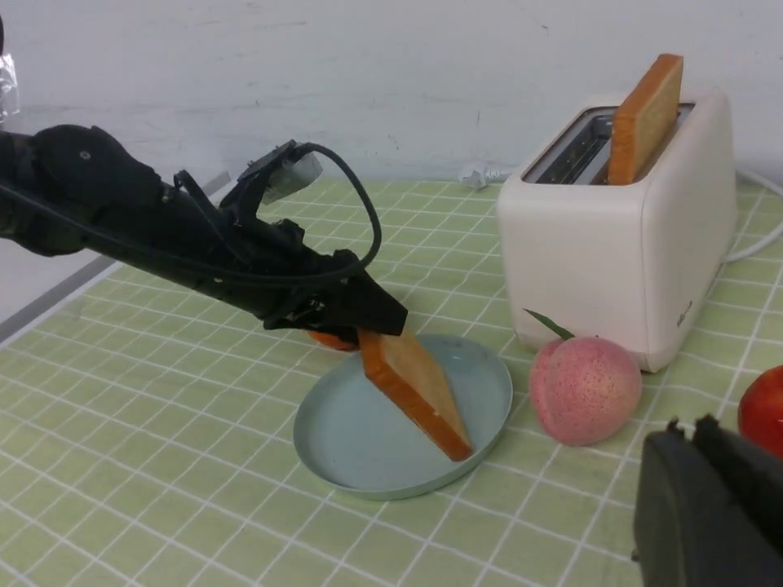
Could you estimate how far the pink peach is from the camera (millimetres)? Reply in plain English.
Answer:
I'd estimate 513 mm.
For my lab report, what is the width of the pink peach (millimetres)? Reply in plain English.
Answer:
About 77 mm.
